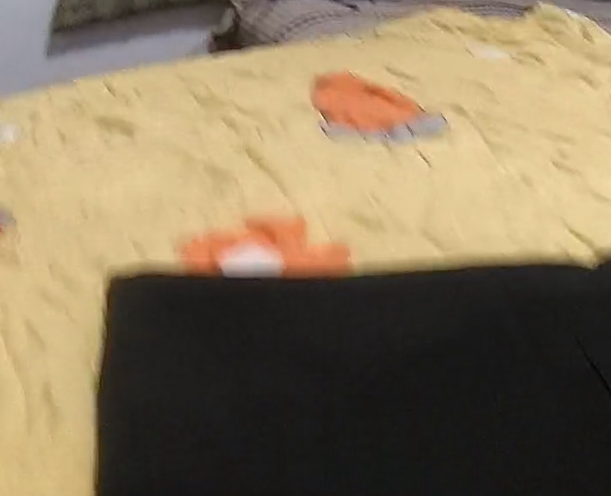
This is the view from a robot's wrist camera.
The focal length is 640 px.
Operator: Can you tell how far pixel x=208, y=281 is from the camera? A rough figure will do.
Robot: 267 mm.
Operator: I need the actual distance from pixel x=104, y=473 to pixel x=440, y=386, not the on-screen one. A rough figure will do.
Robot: 116 mm.
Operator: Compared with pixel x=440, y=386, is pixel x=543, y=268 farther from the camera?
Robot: Yep.
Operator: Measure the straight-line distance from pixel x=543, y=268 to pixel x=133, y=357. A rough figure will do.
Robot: 173 mm.
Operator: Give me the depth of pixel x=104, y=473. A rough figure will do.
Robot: 191 mm.
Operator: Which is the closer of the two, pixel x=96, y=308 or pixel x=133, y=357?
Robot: Pixel x=133, y=357.
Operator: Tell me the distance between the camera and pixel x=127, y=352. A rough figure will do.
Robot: 238 mm.
